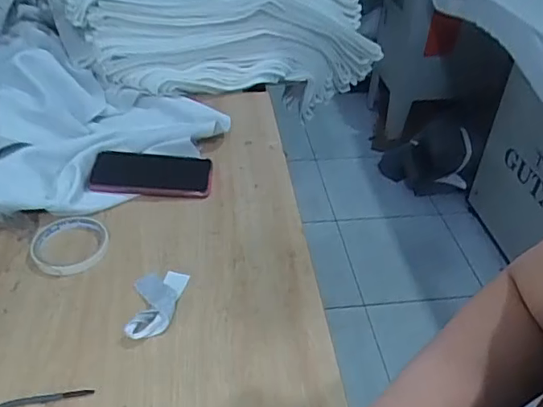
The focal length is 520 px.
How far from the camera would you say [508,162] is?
5.223 feet

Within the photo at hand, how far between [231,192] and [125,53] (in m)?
0.332

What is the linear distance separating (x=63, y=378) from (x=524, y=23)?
1249mm

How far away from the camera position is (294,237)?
645mm

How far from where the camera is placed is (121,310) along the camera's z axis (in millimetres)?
560

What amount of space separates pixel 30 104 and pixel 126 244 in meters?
0.304

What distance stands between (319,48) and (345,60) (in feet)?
0.241

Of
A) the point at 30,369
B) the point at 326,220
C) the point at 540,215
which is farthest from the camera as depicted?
the point at 326,220

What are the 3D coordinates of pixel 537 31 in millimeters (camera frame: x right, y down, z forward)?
(625, -403, 1214)

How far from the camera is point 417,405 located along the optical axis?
11.72 inches

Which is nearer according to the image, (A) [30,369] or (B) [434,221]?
(A) [30,369]

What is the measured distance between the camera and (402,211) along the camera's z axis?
192.0cm

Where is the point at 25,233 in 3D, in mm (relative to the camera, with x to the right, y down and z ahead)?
(-302, 37, 643)

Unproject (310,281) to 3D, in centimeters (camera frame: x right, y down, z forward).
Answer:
(4.6, 9.0, 60.1)

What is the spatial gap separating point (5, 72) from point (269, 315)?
539 millimetres

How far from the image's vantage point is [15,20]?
35.51 inches

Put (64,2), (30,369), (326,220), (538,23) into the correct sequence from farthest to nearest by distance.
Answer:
(326,220), (538,23), (64,2), (30,369)

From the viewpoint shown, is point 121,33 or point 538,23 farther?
point 538,23

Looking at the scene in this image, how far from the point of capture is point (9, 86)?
0.769 metres

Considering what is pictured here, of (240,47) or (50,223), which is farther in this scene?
(240,47)

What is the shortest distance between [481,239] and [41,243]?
155.0 cm

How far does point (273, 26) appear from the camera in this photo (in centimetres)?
93.7

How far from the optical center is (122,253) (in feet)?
2.062
